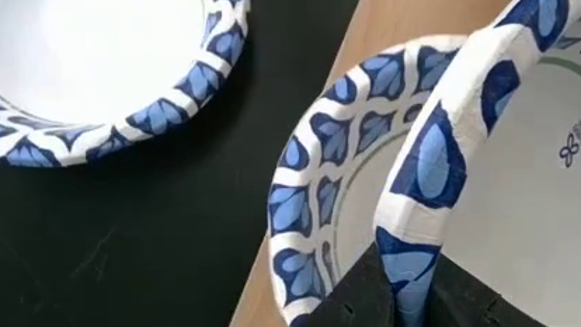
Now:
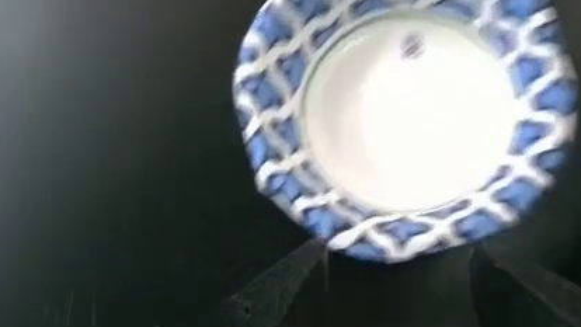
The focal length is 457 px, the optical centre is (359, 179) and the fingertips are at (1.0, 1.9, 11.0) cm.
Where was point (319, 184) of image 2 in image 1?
out of view
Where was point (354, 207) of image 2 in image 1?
[31, 123]
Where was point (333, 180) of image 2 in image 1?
[8, 102]
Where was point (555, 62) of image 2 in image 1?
out of view
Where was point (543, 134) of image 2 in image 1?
[217, 21]
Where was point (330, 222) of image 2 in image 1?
out of view
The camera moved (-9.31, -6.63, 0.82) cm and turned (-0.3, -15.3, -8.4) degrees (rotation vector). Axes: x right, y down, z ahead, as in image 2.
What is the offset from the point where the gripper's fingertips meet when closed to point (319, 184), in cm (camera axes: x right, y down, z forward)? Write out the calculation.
Match in image 1: out of view, so can't triangulate
Depth ≈ 26.1 cm
Right of the camera = (x − centre x) × depth / focal length = (319 − 359) × 26.1 / 457 = -2.3 cm
Down from the camera = (y − centre y) × depth / focal length = (184 − 179) × 26.1 / 457 = 0.3 cm
Offset = (right, down, depth) − fingertips = (-2.3, 0.3, 26.1) − (1.0, 1.9, 11.0) = (-3.3, -1.6, 15.1) cm
Between the fingers? no
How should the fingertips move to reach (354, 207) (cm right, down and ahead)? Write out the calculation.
Match in image 1: (31, 123)
Lens distortion: small
Without the rotation = (31, 123) rotated by (0.3, 15.3, 8.4) degrees = (199, 95)
Parallax in x = 199 − 354 = -155 px
Pixels from centre = 199 − 359 = -160 px
Depth = (focal length × move right − pixels from centre × move ahead) / parallax = (457 × (-9.31) − (-160) × 0.82) / (-155) = (-4254.67 − (-131.2)) / (-155) = -4123.47 / (-155) = 26.6 cm
Right of the camera = (x − centre x) × depth / focal length = (354 − 359) × 26.6 / 457 = -0.3 cm
Down from the camera = (y − centre y) × depth / focal length = (207 − 179) × 26.6 / 457 = 1.6 cm
Offset = (right, down, depth) − fingertips = (-0.3, 1.6, 26.6) − (1.0, 1.9, 11.0) = (-1.3, -0.3, 15.6) cm
Between the fingers? no
